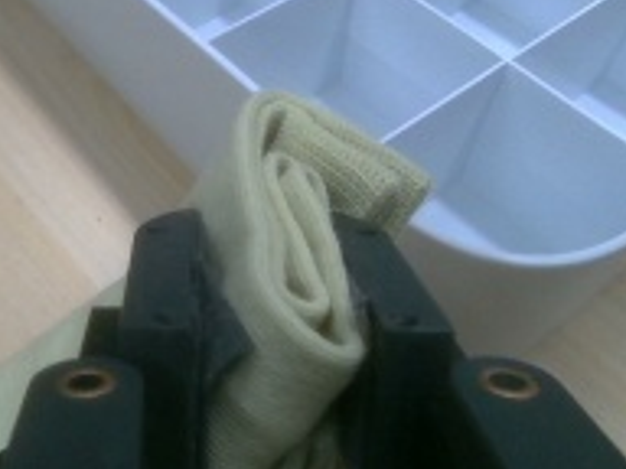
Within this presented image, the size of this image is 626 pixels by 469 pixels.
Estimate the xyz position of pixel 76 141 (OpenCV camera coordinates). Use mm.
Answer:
(-90, -36, 260)

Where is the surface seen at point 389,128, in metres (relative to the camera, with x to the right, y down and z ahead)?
(0.027, -0.039, 0.272)

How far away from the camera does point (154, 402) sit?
7.3 centimetres

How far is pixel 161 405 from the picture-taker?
73 millimetres

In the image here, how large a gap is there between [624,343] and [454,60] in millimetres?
102

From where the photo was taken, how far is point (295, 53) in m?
0.247

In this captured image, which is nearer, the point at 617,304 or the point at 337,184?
the point at 337,184

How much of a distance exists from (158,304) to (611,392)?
189 millimetres

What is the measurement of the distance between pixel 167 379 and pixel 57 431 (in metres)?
0.015

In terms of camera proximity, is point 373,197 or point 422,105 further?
point 422,105

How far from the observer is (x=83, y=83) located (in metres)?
0.276

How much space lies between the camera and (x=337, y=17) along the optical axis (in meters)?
0.248

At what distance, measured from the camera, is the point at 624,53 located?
280 millimetres

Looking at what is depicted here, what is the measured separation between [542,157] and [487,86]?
27mm

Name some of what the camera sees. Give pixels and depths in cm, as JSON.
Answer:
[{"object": "white compartment tray", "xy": [542, 239], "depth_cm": 23.7}, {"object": "pale yellow folded cloth", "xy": [298, 271], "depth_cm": 8.7}]

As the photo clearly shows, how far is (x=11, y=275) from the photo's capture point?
22.8 centimetres

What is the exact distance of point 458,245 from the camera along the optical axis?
15.6cm

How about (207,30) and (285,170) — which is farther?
(207,30)
